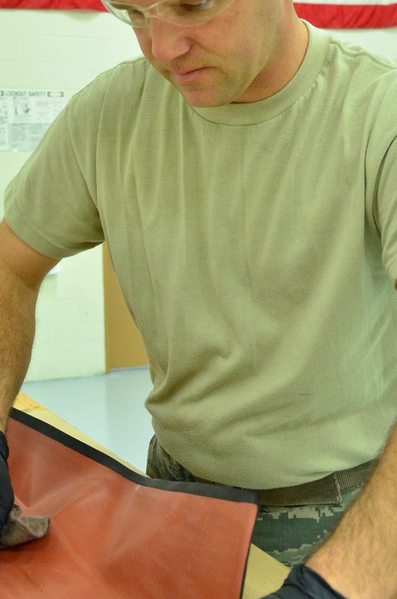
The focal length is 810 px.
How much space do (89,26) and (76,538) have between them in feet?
14.3

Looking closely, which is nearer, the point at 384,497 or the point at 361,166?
the point at 384,497

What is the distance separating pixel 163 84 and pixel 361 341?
474 mm

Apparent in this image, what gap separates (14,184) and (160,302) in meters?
0.39

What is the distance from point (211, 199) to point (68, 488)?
16.8 inches

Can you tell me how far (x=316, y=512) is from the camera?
1.11 m

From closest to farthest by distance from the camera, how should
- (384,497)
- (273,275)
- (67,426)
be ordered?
(384,497) < (273,275) < (67,426)

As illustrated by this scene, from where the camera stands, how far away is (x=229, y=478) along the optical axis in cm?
112

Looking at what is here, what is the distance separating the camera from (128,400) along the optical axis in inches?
178

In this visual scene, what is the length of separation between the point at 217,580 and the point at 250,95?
62 centimetres

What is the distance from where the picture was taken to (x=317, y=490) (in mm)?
1103

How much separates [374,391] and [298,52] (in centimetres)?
46

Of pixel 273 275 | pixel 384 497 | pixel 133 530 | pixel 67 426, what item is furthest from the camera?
pixel 67 426

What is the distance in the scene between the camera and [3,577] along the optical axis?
0.89 m

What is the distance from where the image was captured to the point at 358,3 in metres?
5.57

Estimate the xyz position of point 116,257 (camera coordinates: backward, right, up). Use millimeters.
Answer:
(-1237, -127, 66)

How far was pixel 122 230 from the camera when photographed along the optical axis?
1.21 m

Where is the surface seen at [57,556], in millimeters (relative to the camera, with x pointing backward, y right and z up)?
(-929, -159, -286)

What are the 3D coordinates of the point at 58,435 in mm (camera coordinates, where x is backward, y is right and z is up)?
(-1135, -195, -187)

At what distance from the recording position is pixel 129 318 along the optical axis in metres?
5.41

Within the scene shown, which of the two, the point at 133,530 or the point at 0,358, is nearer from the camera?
the point at 133,530

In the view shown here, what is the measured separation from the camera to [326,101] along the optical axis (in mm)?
1045
